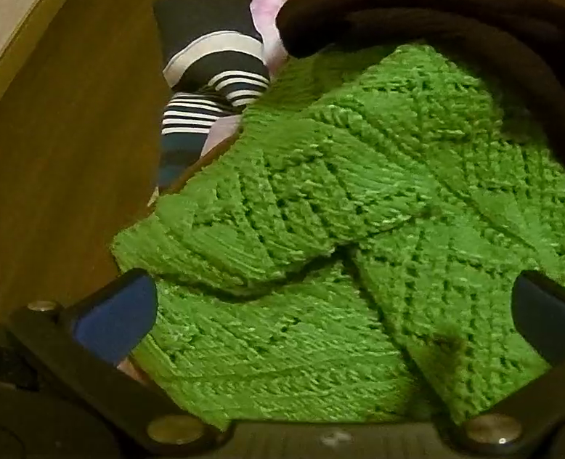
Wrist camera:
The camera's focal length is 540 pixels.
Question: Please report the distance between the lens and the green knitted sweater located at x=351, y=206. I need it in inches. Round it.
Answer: About 7 inches.

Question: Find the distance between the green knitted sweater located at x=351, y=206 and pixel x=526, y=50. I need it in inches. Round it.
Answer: Approximately 4 inches.

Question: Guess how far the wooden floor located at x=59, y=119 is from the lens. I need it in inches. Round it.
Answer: It's roughly 45 inches from the lens.

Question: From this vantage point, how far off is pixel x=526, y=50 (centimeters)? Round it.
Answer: That's 18 centimeters.

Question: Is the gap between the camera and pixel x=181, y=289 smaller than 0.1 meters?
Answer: no

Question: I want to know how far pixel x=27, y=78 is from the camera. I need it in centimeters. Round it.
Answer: 120 centimeters or so.

